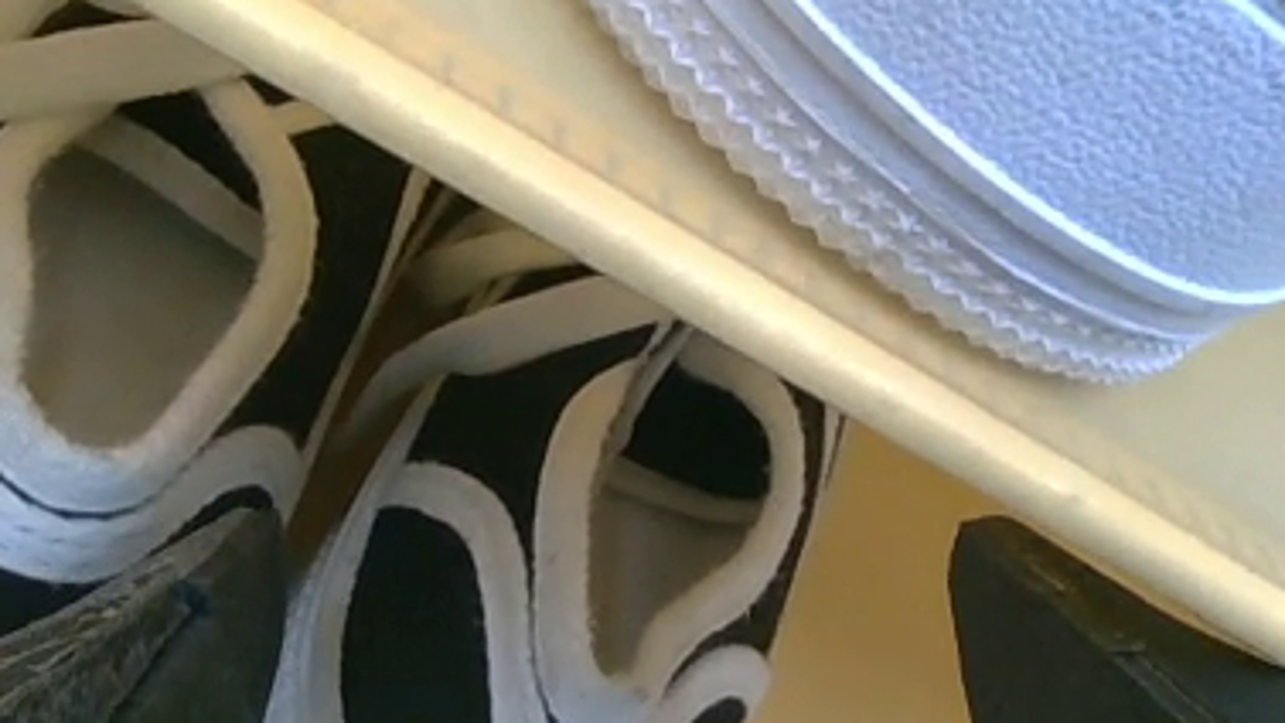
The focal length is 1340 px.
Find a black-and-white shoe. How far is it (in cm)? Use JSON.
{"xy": [523, 680], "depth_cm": 16.6}
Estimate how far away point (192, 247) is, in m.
0.181
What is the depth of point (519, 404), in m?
0.198
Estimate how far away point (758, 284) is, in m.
0.087
